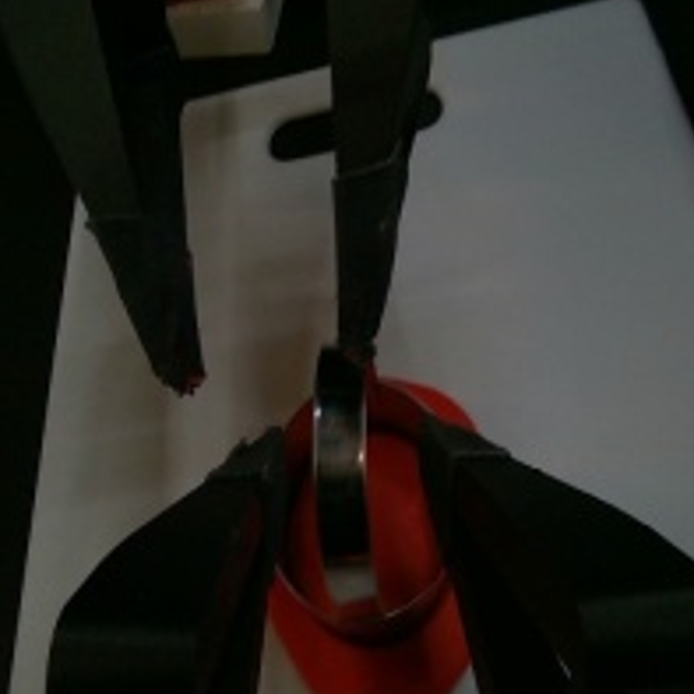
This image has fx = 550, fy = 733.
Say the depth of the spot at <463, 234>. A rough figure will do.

24 cm

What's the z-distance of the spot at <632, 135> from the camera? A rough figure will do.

25 cm

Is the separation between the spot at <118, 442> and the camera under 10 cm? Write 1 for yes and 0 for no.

0

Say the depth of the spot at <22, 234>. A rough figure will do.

29 cm

